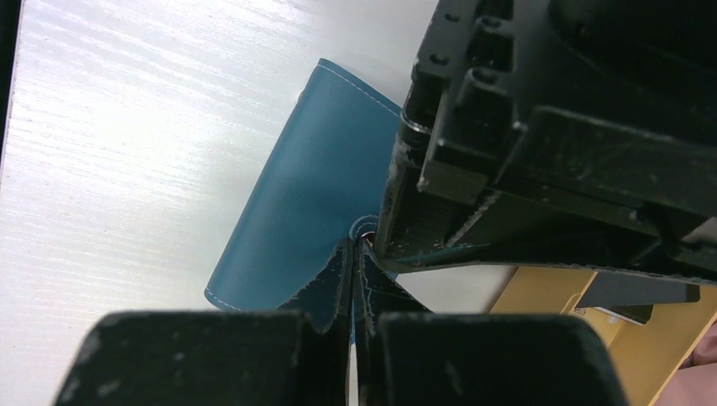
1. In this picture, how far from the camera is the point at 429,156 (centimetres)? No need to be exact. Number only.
5
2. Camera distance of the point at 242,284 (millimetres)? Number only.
154
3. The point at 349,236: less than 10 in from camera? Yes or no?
yes
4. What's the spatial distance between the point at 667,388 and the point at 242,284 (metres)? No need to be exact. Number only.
0.30
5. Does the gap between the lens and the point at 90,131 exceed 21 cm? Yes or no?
no
